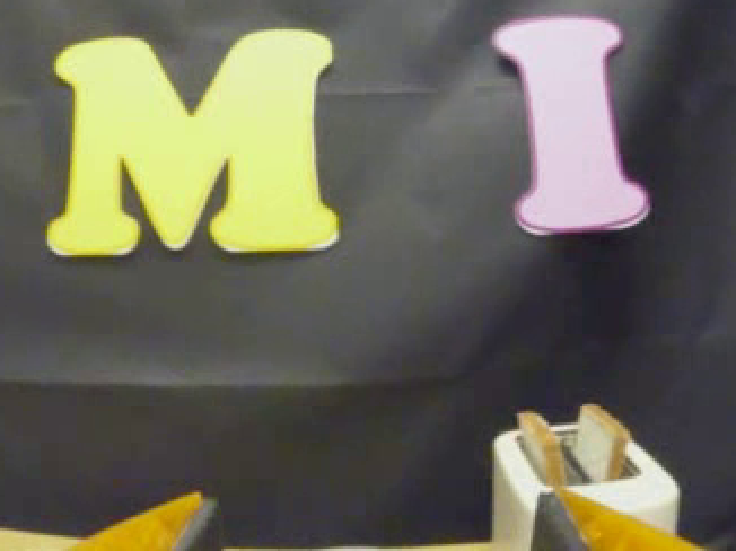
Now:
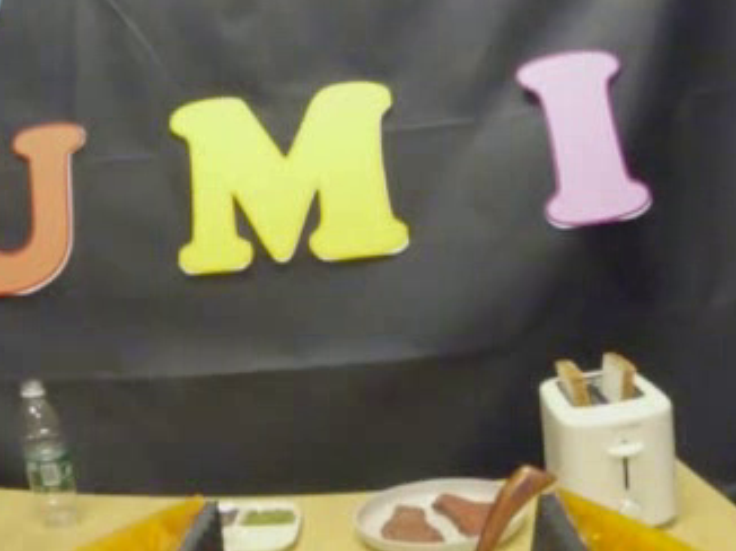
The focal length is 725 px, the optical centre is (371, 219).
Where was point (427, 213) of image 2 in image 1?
[364, 200]
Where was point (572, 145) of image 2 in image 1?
[555, 131]
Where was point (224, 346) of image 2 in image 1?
[98, 350]
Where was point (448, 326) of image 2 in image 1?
[379, 346]
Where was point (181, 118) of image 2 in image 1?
[70, 59]
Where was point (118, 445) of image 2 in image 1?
out of view
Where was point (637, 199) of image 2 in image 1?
[631, 206]
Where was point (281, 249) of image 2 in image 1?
[175, 232]
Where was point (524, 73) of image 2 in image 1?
[503, 37]
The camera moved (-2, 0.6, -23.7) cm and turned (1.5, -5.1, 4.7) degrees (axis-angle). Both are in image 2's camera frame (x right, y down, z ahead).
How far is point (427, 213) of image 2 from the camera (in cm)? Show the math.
Same point in image 1: (364, 200)
Lens distortion: small
Without the rotation = (364, 200) rotated by (-1.5, 5.1, -4.7) degrees = (428, 217)
Shift in y = 217 − 213 = 4 px, too small to triangulate
Depth ≈ 108.3 cm
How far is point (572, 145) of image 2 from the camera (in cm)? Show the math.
Same point in image 1: (555, 131)
Lens distortion: too large to triangulate
Depth ≈ 106.7 cm
